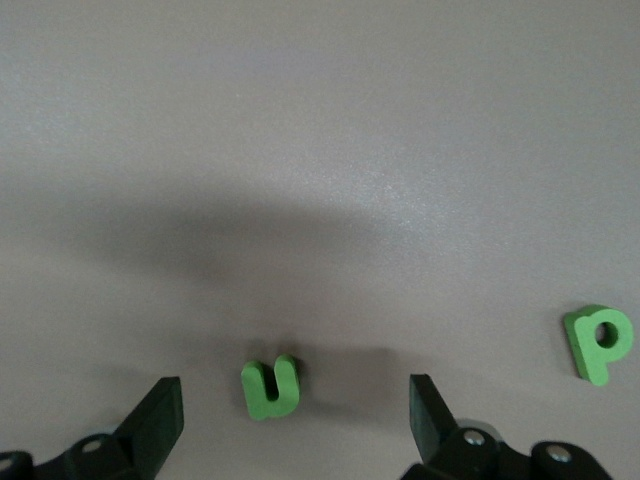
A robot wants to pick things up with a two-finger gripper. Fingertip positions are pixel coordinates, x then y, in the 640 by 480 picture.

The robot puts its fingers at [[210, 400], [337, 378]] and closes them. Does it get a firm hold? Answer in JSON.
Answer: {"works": true}

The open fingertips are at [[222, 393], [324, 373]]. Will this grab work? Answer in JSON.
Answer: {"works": true}

